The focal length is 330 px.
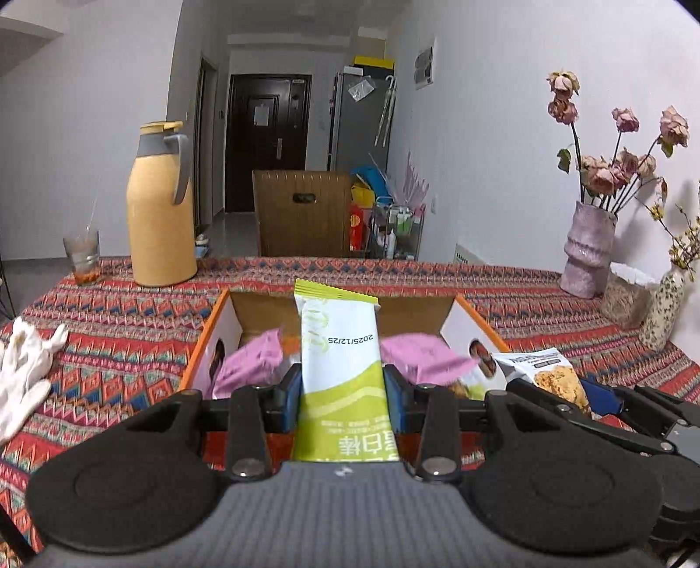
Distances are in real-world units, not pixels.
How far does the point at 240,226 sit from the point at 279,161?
127.7 centimetres

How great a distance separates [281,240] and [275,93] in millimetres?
3949

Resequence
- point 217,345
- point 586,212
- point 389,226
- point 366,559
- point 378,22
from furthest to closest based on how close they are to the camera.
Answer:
point 378,22 → point 389,226 → point 586,212 → point 217,345 → point 366,559

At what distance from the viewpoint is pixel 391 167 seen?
111.58 inches

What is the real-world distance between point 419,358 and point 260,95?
4.87 m

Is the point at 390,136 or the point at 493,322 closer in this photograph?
the point at 493,322

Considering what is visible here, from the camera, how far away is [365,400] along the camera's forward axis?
13.2 centimetres

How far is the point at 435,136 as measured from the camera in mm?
1895

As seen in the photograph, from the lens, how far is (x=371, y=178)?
8.731 feet

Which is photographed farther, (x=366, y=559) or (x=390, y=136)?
(x=390, y=136)

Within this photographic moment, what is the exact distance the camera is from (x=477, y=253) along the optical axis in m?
1.47

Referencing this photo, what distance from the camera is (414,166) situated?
2279 millimetres

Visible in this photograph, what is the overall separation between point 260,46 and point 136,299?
4724 mm

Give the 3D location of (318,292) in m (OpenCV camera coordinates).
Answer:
(-0.016, 0.001, 0.202)

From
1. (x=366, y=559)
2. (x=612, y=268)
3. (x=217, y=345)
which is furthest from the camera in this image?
(x=612, y=268)

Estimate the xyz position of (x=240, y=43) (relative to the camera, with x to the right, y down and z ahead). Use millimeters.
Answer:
(-1433, -3408, 3336)

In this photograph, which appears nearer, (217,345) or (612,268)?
(217,345)

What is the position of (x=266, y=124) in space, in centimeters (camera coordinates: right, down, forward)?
(-113.7, -242.4, 419.9)

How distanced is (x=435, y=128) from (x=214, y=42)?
2971mm

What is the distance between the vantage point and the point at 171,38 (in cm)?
178.1

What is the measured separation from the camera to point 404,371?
0.925 ft

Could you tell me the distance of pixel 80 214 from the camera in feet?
7.28

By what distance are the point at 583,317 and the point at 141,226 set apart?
91.4 cm
